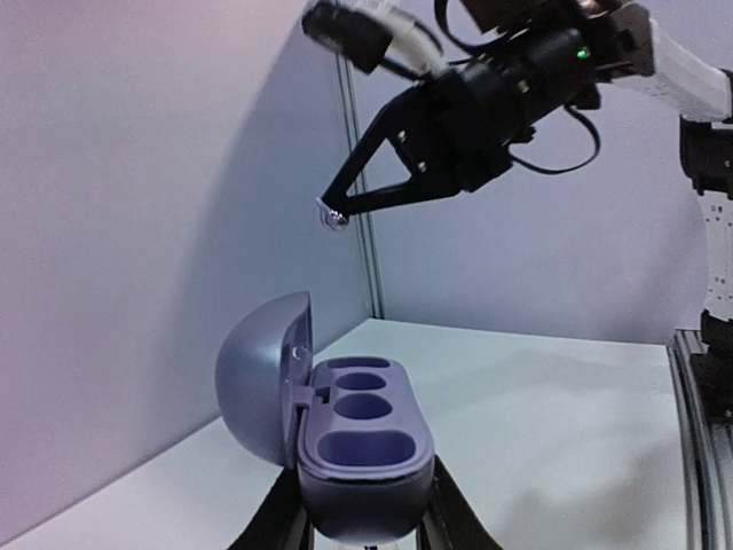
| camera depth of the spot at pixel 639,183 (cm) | 60.3 |
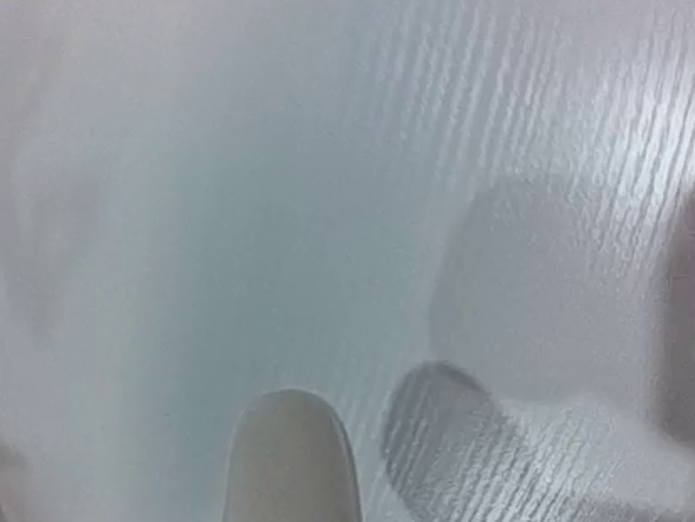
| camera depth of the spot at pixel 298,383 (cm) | 17.8 |
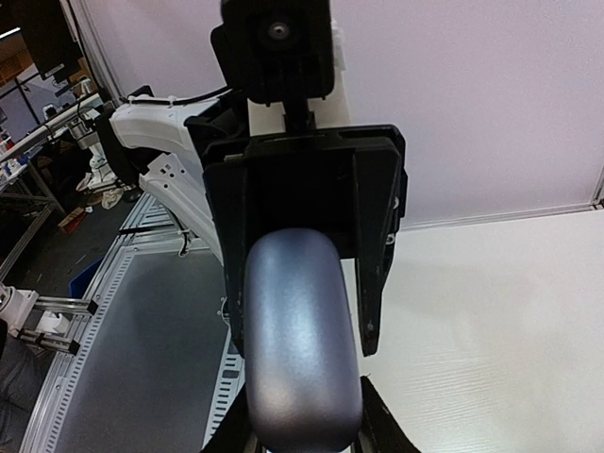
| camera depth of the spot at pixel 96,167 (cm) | 106.9 |
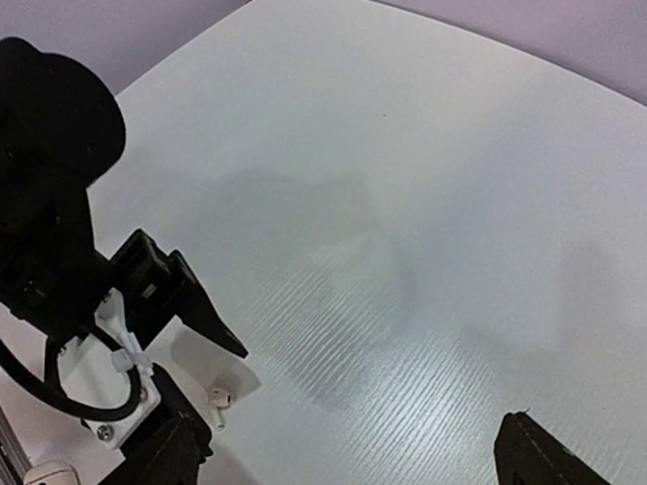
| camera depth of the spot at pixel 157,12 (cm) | 61.7 |
